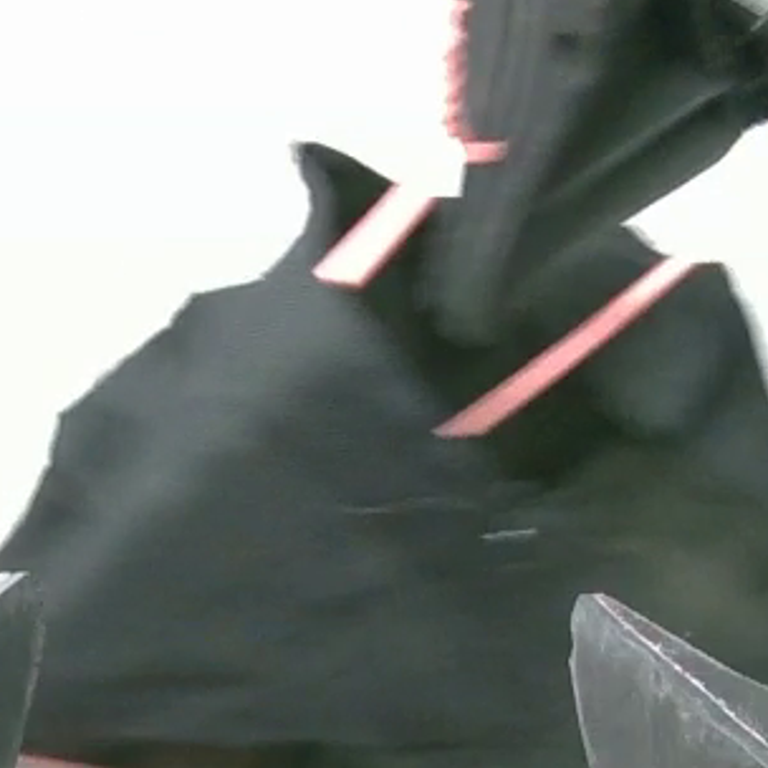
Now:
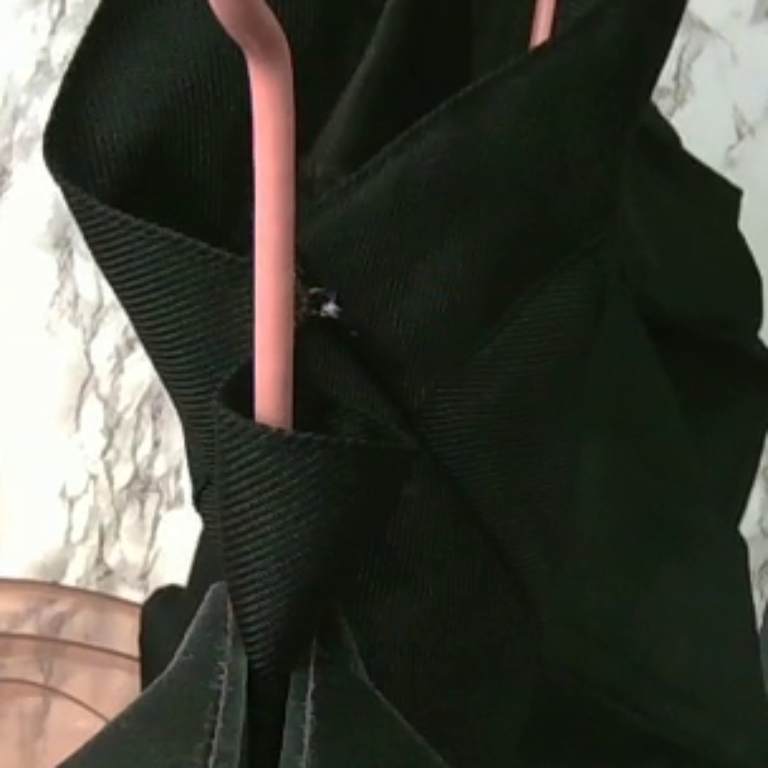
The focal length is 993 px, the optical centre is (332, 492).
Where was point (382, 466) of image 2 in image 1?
moved
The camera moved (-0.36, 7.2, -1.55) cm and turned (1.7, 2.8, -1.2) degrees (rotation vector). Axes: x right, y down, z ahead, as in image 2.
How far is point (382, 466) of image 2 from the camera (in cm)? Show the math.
In image 1: it moved, so can't triangulate
Depth ~ 11.4 cm
